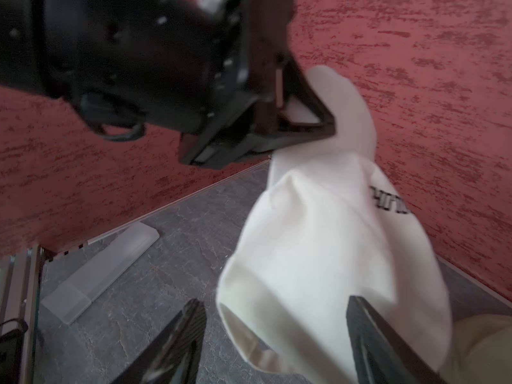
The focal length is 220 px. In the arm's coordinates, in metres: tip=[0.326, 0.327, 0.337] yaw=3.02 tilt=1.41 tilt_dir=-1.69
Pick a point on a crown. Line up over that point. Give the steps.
Crown: at (319, 250)
Going straight down, the gripper lands at: (275, 340)
Gap right in the image: about 0.025 m
Gap up in the image: about 0.030 m
Image right, in the arm's axes = (cos(yaw), sin(yaw)) = (cos(3.02), sin(3.02)) = (-0.993, 0.121)
Image up, in the arm's axes = (-sin(yaw), cos(yaw)) = (-0.121, -0.993)
Move = gap right * image right + gap up * image up = 0.025 * (-0.993, 0.121) + 0.030 * (-0.121, -0.993) = (-0.028, -0.027) m
Goal = tip + move = (0.326, 0.327) + (-0.028, -0.027) = (0.298, 0.300) m
Distance to move = sqrt((-0.028)^2 + (-0.027)^2) = 0.039 m
Lined up to begin with (within 0.02 m)? 0.039 >= 0.02, so no
